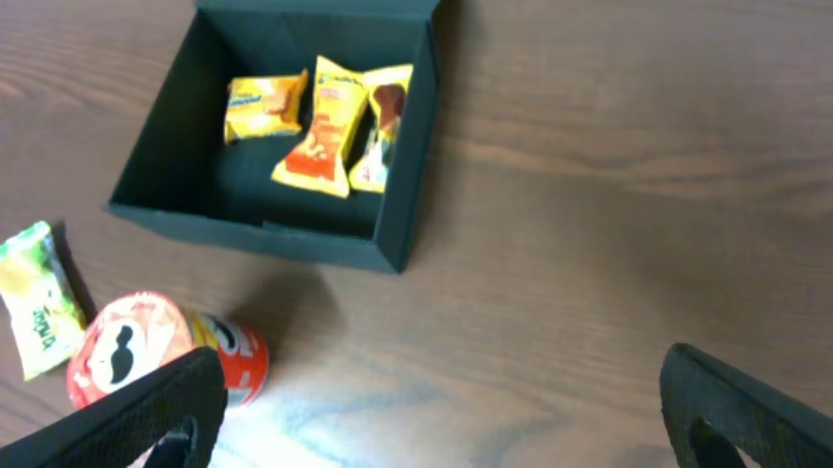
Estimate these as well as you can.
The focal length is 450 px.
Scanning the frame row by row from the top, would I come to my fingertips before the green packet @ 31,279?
No
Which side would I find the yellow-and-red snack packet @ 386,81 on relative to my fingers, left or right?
Left
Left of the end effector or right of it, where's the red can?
Left
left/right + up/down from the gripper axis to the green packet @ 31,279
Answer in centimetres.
Left 32.5 centimeters; down 12.3 centimeters
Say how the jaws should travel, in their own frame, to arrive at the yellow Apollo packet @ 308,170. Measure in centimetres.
Left 10.4 centimeters; down 4.5 centimeters; forward 27.1 centimeters
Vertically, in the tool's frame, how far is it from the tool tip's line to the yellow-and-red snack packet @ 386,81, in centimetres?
Up 1.8 centimeters
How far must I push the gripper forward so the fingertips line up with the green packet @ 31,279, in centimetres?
22.9 centimeters
